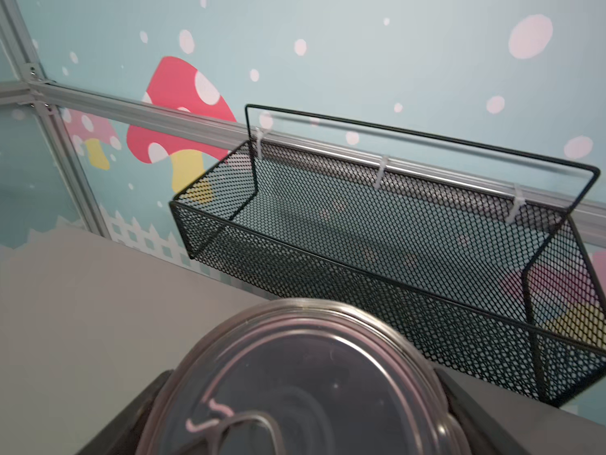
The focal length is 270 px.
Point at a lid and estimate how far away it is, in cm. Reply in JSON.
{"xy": [305, 367], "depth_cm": 8.6}
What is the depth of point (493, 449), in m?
0.069
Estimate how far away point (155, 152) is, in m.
0.533
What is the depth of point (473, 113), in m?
0.290
